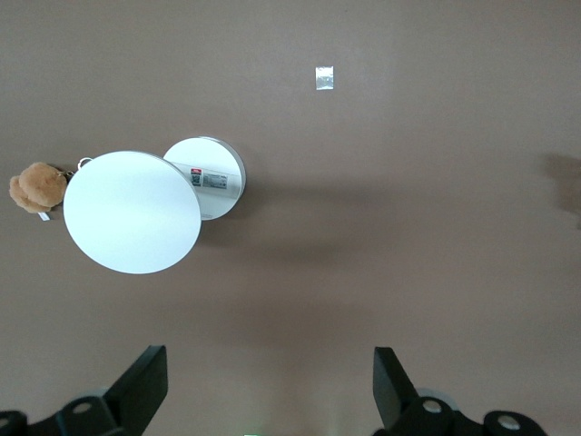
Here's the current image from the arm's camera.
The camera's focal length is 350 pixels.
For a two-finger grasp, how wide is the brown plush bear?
8.0 cm

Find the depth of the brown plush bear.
49.3 cm

